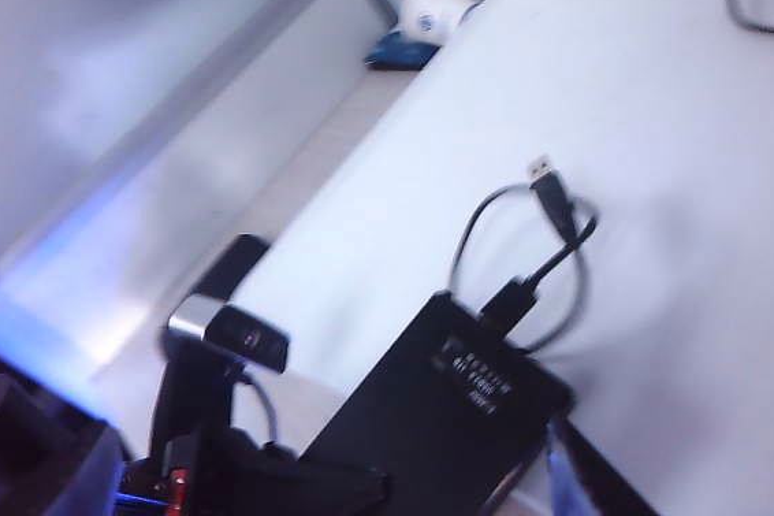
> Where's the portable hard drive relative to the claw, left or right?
right
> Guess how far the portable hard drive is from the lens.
about 26.8 centimeters
